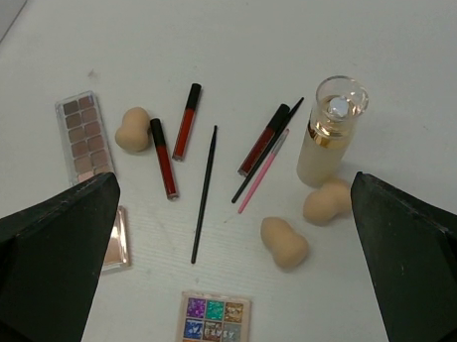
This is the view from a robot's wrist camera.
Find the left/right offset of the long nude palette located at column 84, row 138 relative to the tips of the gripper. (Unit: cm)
18.4 centimeters left.
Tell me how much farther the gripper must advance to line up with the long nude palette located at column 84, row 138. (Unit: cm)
22.3 centimeters.
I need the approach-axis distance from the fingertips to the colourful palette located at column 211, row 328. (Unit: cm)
1.8 centimeters.
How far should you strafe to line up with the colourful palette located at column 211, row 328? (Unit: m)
0.021 meters left.
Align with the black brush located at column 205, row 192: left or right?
Left.
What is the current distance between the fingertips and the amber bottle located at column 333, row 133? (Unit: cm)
19.9 centimeters.
